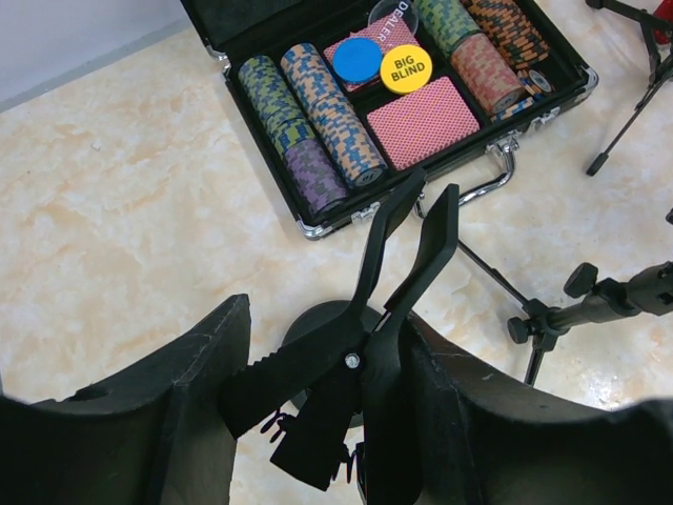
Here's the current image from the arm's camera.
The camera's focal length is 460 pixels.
How far into the scene is the point at (x=141, y=86), counting from the camera in centimeters?
=> 50.8 centimetres.
How far into the scene is the point at (x=225, y=72), counting from the camera in centimeters?
=> 45.5 centimetres.
How far into the scene is the point at (x=110, y=117), counting from the camera in centimeters?
=> 50.3 centimetres.
How far into the scene is the point at (x=60, y=202), counting from the camera in centimeters?
=> 48.3 centimetres.
